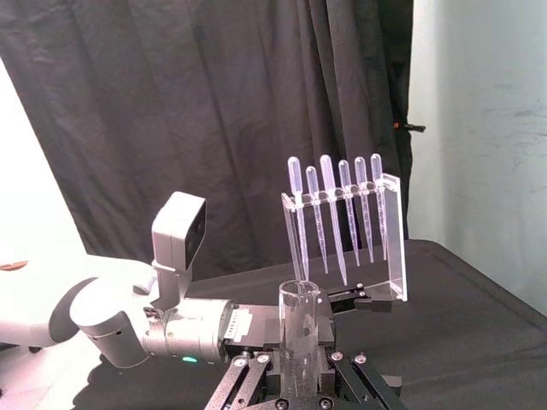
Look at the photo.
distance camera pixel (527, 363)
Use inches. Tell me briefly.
Pixel (527, 363) lies at roughly 14.2 inches from the camera.
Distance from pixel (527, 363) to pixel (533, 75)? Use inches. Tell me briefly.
Going straight from pixel (533, 75) to pixel (527, 363) covers 24.6 inches.
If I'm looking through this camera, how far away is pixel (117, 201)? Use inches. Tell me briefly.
From the lens, pixel (117, 201) is about 48.1 inches away.
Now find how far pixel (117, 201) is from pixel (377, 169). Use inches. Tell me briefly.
The 3D distance between pixel (377, 169) and pixel (117, 201) comes to 40.9 inches.
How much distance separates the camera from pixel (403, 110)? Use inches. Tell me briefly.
The distance from the camera to pixel (403, 110) is 39.4 inches.
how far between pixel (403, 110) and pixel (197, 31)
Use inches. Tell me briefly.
The distance separating pixel (403, 110) and pixel (197, 31) is roughly 26.2 inches.
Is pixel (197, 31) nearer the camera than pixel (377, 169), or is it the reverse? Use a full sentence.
When pixel (197, 31) and pixel (377, 169) are compared by distance to the camera, the closer is pixel (377, 169).
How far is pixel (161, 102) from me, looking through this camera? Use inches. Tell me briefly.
Pixel (161, 102) appears at a camera distance of 43.0 inches.
